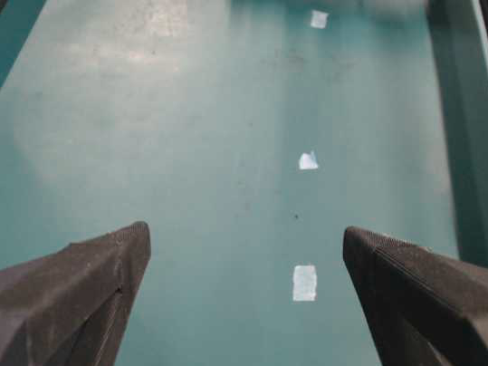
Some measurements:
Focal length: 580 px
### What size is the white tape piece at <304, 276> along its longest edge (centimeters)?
1.7 centimetres

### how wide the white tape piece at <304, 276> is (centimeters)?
1.0 centimetres

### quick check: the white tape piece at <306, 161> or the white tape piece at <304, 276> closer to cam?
the white tape piece at <304, 276>

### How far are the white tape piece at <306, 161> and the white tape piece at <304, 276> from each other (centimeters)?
6.9 centimetres

